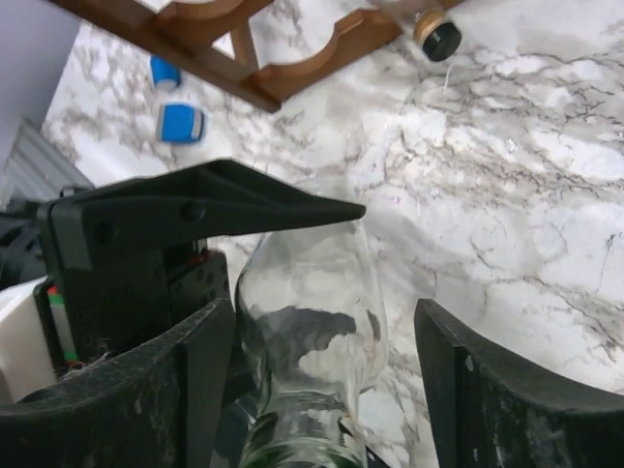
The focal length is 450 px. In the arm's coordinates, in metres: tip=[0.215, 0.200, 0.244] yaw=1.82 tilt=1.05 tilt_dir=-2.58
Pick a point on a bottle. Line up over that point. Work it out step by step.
Bottle: pixel (438, 36)
Spot straight below the gripper: (477, 299)
Offset right in the picture ~ -0.006 m
Offset up in the picture ~ 0.185 m
Picture right, in the arm's axes = (cos(yaw), sin(yaw)) = (cos(1.82), sin(1.82)) = (-0.247, 0.969)
Picture up, in the arm's axes = (-sin(yaw), cos(yaw)) = (-0.969, -0.247)
Move = offset right * picture right + offset up * picture up = -0.006 * (-0.247, 0.969) + 0.185 * (-0.969, -0.247) = (-0.178, -0.052) m
Target = tip + move = (0.215, 0.200) + (-0.178, -0.052) = (0.037, 0.148) m
Length of the move = sqrt((-0.178)**2 + (-0.052)**2) = 0.185 m
Lined up before moving (within 0.02 m)? 0.185 >= 0.02, so no
